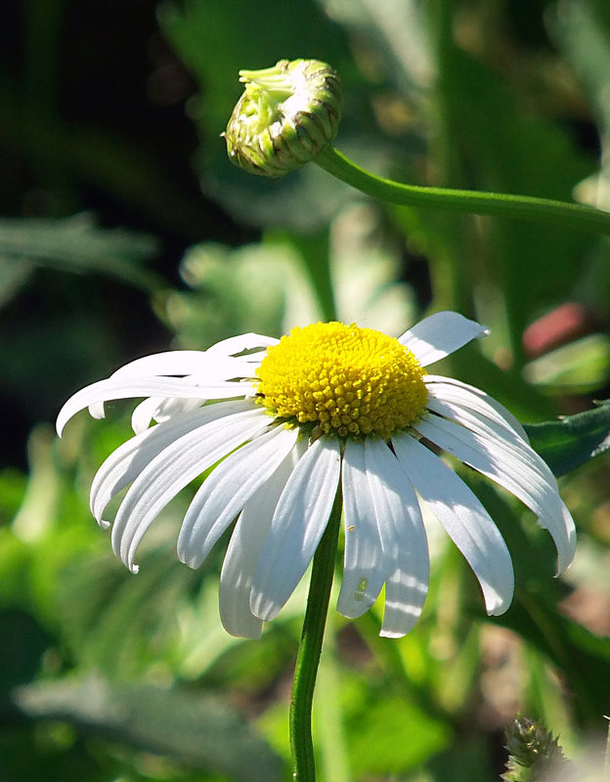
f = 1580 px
**From the camera, how far is the flower disc florets at (343, 381)? Answer in a sentence.**
The image puts the flower disc florets at (343, 381) at a depth of 17.8 cm.

**The white daisy flower — how long is it? Answer in a sentence.**
The estimated length of the white daisy flower is 5.5 cm.

**Sanity check: how long is the flower disc florets at (343, 381) really? Answer in a sentence.**
The real-world length of the flower disc florets at (343, 381) comes to approximately 1.9 cm.

**Determine the length of the white petal at (250, 549). Answer in a sentence.**
Along its longest axis, the white petal at (250, 549) measures 2.2 cm.

**Judging by the image, how wide do you think the green bud at (283, 116) is? Answer in a sentence.**
A grasp on the green bud at (283, 116) requires a jaw opening of about 1.4 cm.

